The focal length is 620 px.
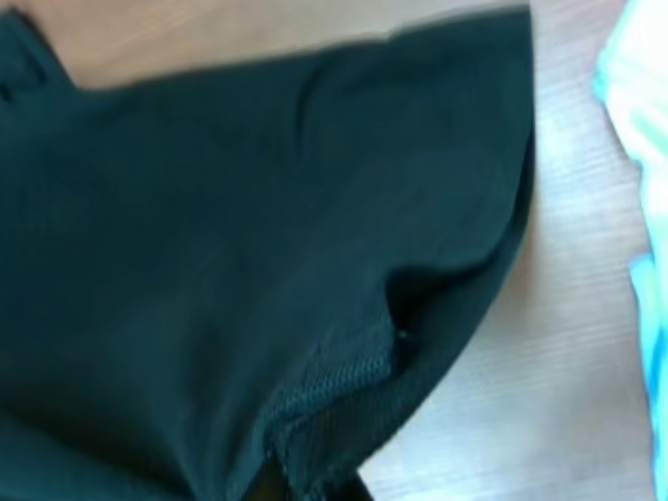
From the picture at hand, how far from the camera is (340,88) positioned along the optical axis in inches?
17.16

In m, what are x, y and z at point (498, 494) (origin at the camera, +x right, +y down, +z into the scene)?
(0.108, 0.162, 0.410)

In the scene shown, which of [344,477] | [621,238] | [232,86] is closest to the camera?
[344,477]

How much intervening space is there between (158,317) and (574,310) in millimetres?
288

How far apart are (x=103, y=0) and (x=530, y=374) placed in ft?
1.479

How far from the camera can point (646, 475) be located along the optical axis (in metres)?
0.384

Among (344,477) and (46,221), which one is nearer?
(344,477)

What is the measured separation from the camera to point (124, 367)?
452 millimetres

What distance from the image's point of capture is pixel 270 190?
1.432 feet

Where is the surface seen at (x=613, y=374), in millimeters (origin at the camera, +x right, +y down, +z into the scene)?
(174, 78, 391)

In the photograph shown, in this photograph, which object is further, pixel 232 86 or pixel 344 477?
pixel 232 86

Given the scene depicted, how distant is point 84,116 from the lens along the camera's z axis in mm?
508

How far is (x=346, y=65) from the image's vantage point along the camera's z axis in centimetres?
43.9

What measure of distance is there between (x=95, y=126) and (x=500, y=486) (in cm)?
41.3

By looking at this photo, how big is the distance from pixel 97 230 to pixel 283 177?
0.168 metres

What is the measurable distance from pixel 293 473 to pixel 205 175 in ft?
1.306

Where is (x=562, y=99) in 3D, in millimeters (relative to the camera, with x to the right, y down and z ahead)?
(147, -97, 404)

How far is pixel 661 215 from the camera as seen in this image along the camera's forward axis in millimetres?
378

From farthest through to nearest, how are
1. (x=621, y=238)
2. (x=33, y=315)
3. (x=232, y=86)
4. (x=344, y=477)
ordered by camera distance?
(x=33, y=315) > (x=232, y=86) > (x=621, y=238) > (x=344, y=477)

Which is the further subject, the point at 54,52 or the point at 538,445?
the point at 54,52

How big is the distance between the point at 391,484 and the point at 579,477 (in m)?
0.123

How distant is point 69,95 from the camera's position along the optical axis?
51.6cm

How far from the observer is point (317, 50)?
1.493 feet
